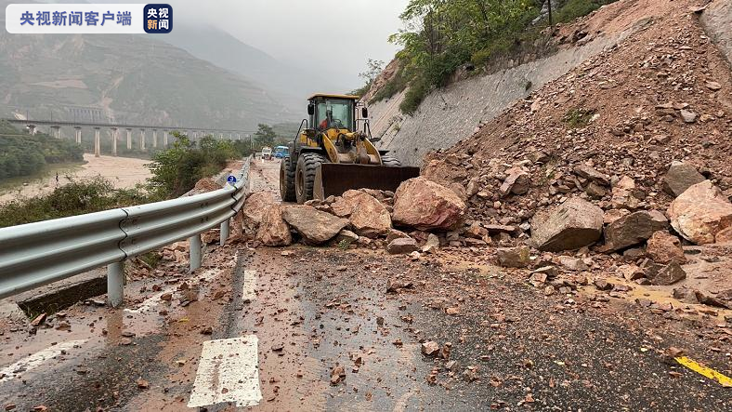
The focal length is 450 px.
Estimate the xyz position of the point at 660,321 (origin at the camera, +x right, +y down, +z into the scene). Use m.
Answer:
(2.41, 0.94, 3.70)

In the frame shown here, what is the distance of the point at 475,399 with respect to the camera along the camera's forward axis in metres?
2.44

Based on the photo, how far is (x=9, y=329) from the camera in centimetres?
330

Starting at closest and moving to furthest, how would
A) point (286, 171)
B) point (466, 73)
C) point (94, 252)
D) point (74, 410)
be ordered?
point (74, 410) → point (94, 252) → point (286, 171) → point (466, 73)

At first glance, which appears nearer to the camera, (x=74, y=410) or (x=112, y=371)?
(x=74, y=410)

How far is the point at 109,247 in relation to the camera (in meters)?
3.51

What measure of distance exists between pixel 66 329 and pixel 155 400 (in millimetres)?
1459

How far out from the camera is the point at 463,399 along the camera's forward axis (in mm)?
2436

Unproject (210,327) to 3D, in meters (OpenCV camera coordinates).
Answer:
(-1.17, 0.92, 3.42)

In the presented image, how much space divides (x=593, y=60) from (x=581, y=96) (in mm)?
2411

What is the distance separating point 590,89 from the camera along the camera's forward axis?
11.2 metres

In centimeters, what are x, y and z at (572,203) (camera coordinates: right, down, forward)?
(300, -4, 658)

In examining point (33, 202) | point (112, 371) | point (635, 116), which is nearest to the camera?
point (112, 371)

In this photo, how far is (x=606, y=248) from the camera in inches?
240

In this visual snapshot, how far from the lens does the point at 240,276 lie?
4969 mm

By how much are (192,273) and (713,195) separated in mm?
6917

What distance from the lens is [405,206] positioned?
7301 millimetres

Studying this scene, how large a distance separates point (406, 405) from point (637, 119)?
887 centimetres

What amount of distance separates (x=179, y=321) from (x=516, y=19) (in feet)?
62.5

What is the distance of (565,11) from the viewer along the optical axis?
18.1 metres

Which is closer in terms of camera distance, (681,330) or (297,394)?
(297,394)

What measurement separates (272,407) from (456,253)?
4.60 metres

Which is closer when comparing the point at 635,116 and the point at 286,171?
the point at 635,116
